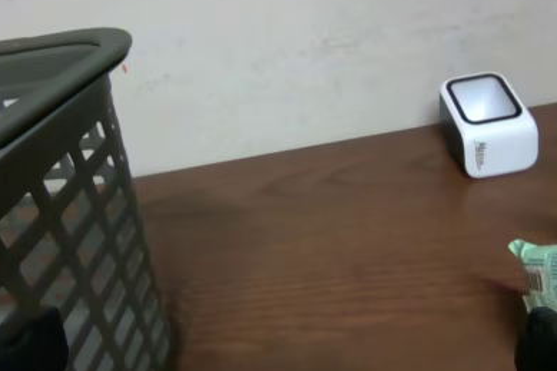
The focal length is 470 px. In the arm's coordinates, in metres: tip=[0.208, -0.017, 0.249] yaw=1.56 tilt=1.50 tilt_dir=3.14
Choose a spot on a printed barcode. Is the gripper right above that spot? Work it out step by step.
Printed barcode: at (534, 275)
Going straight down, the gripper lands: below the image
Error right in the image ≈ 0.138 m
Error up in the image ≈ 0.160 m
Image right, in the arm's axes = (cos(yaw), sin(yaw)) = (cos(1.56), sin(1.56)) = (0.011, 1.000)
Image up, in the arm's axes = (-sin(yaw), cos(yaw)) = (-1.000, 0.011)
Move = error right × image right + error up × image up = 0.138 × (0.011, 1.000) + 0.160 × (-1.000, 0.011) = (-0.158, 0.140) m
Goal = tip + move = (0.208, -0.017) + (-0.158, 0.140) = (0.050, 0.123) m
Distance to move = √((-0.158)² + 0.140²) = 0.211 m
Lined up (within 0.02 m)? 0.211 ≥ 0.02, so no
